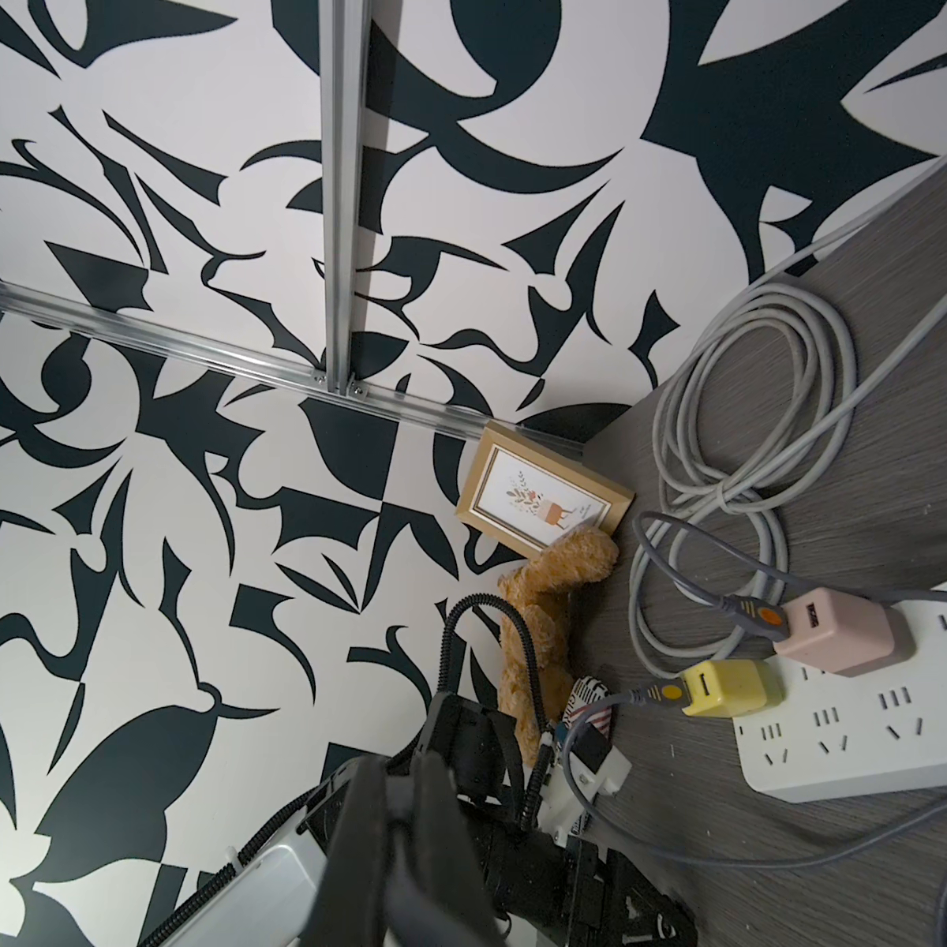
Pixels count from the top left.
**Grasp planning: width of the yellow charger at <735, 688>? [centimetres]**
3.4 cm

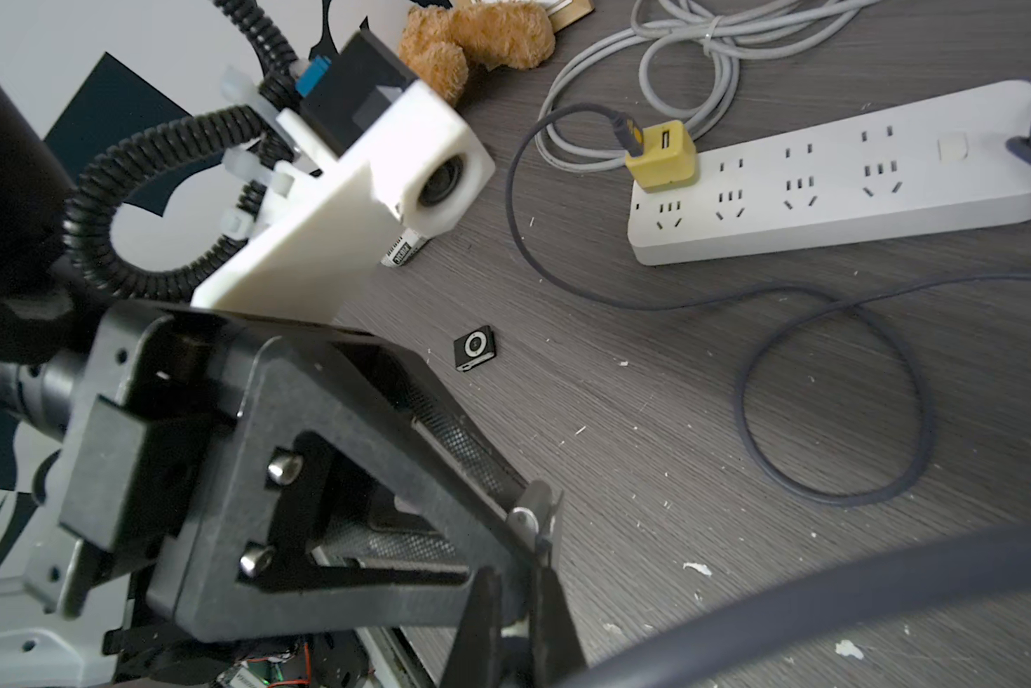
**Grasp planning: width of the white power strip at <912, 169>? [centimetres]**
7.6 cm

